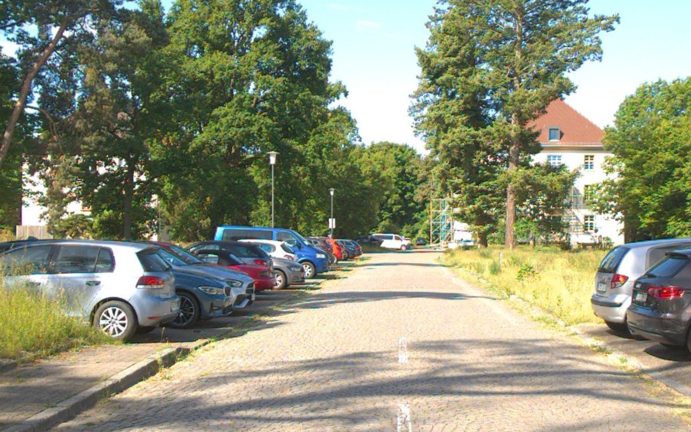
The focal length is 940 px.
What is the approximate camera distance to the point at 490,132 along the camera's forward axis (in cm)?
7623

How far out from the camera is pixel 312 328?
16.4 metres

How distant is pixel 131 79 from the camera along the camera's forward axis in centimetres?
7320

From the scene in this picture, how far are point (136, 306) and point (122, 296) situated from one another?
0.25 metres

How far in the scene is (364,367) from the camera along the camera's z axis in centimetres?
1156

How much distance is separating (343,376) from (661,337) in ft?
14.0

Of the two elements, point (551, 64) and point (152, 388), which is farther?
point (551, 64)

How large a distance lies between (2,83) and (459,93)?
114 feet

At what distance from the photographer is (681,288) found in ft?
38.6

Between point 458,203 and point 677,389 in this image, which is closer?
point 677,389

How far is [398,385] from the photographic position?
32.8 feet

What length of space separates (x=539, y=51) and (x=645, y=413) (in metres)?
67.3

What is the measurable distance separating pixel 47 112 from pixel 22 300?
5349 centimetres

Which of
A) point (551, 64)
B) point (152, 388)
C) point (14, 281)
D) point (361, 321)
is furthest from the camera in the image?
point (551, 64)

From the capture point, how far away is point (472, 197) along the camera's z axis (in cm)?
7871

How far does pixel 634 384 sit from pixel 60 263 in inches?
337

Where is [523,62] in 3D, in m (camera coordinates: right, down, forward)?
(14.68, -12.04, 77.24)

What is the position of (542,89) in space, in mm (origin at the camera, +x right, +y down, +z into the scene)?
(15594, -9572, 74212)

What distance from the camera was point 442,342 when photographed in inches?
553

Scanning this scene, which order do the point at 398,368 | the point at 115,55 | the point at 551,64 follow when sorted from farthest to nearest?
the point at 551,64, the point at 115,55, the point at 398,368

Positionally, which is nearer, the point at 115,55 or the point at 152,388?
the point at 152,388

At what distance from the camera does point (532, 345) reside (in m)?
14.0

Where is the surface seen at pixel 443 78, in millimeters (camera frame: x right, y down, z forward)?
(8070, -10685, 76775)
